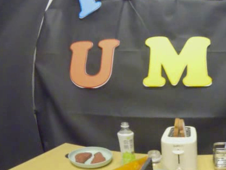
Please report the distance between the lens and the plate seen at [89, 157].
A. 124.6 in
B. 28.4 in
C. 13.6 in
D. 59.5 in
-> B
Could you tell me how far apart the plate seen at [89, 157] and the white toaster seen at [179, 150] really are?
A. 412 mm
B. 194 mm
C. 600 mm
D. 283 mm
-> A
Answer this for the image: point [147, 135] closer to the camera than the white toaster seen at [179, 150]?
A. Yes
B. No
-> B
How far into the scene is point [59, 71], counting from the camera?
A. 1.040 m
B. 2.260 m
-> A
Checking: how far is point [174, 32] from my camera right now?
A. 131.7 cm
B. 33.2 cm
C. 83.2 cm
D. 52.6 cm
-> C
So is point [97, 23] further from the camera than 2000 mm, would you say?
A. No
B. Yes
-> A
